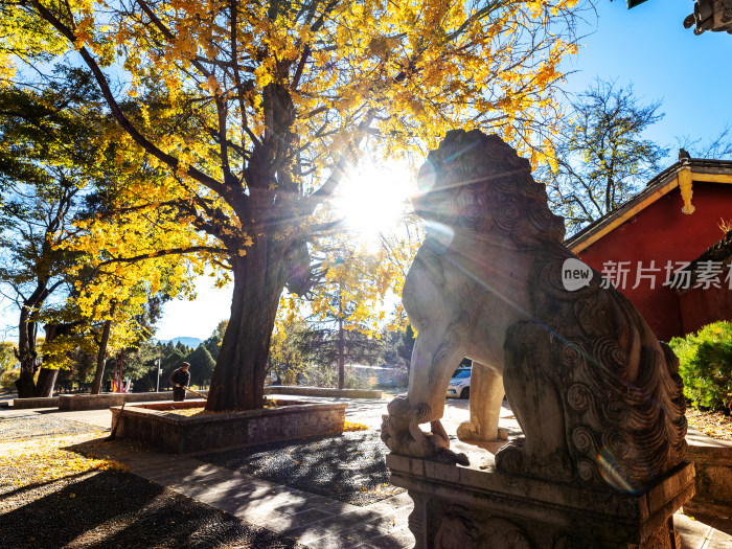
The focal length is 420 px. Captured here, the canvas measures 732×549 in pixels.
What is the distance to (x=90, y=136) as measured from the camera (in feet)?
36.8

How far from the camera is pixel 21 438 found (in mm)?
9534

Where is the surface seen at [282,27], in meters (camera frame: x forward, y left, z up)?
(6.93, 1.36, 4.06)

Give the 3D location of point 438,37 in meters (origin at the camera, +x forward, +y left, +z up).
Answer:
(6.66, -1.16, 3.79)

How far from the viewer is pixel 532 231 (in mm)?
2321

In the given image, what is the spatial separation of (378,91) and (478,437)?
5.72 m

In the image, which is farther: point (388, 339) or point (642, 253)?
point (388, 339)

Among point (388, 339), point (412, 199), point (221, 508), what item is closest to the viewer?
point (412, 199)

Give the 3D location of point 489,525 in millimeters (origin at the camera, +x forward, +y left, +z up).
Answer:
(2129, -635, -1281)

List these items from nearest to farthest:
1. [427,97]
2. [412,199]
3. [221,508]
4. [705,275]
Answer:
[412,199] → [221,508] → [427,97] → [705,275]

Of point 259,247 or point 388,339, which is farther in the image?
point 388,339

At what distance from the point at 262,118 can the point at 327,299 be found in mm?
4315

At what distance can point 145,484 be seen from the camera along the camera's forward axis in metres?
5.19

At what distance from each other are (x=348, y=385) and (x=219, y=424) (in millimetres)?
26668

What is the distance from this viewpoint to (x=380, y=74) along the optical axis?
696 centimetres

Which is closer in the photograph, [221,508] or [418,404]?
[418,404]

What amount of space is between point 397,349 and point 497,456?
3798 centimetres

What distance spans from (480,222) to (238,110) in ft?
27.9

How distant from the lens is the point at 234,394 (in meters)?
8.79

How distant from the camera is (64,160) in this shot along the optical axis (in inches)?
488

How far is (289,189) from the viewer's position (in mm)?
9707

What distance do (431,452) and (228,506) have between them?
2969 millimetres

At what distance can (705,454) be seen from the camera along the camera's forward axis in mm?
3564
